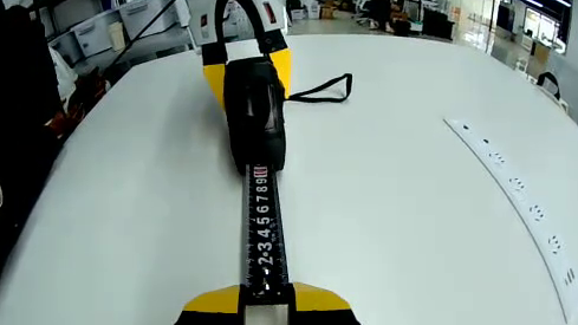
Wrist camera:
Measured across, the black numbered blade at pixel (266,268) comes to 2 cm.
